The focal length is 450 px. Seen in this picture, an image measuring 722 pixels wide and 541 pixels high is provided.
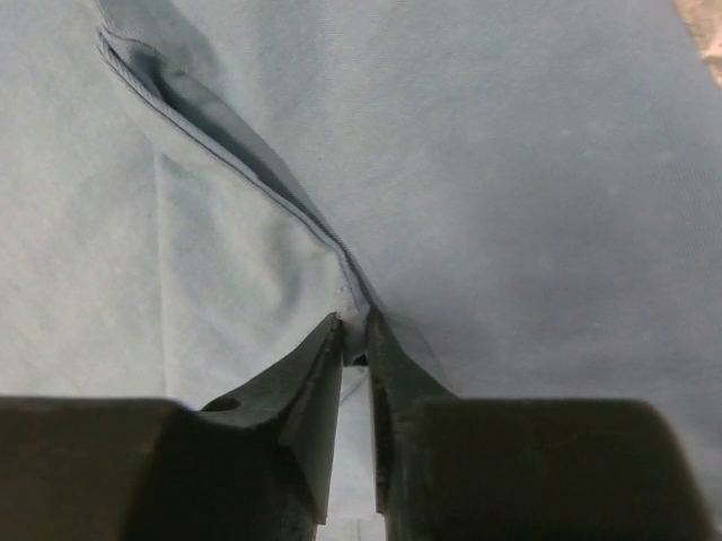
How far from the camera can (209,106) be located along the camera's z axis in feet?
0.426

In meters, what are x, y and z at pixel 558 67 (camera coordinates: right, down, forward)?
(0.045, -0.048, 0.104)

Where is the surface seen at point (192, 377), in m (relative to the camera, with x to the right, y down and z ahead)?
(-0.077, 0.047, 0.191)

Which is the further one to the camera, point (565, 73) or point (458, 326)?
point (458, 326)

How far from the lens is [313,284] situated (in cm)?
15.1

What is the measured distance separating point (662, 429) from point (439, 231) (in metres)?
0.101

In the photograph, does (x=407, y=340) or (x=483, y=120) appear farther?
(x=407, y=340)

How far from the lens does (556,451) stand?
3.1 centimetres

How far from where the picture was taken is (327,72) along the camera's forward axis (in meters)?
0.118

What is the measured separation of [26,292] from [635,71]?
246mm

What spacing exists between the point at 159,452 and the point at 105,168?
0.151 meters

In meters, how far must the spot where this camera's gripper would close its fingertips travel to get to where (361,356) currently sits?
0.014

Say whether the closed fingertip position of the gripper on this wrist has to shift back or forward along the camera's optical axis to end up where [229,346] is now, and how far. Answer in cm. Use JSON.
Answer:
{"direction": "forward", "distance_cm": 2.6}

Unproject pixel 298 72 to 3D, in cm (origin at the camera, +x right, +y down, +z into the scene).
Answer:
(-1.9, -5.3, 12.0)

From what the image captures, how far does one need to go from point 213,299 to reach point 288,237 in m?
0.045

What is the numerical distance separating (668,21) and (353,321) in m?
0.111

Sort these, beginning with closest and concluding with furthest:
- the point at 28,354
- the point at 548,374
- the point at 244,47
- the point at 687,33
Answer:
the point at 687,33 < the point at 244,47 < the point at 548,374 < the point at 28,354

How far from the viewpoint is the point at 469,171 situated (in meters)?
0.121

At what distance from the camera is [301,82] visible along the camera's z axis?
12.1 centimetres

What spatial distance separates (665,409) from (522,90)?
110mm

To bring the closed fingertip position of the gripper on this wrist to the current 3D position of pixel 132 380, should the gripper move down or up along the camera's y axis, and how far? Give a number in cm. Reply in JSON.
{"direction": "down", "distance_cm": 3.5}

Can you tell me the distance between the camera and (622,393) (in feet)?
0.462

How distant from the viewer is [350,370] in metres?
0.161

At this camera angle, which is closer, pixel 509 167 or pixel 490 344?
pixel 509 167

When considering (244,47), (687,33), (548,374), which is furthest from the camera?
(548,374)

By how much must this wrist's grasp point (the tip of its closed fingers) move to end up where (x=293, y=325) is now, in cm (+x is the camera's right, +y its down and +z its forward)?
(-2.2, 0.2, 1.2)

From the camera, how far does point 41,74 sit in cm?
14.4
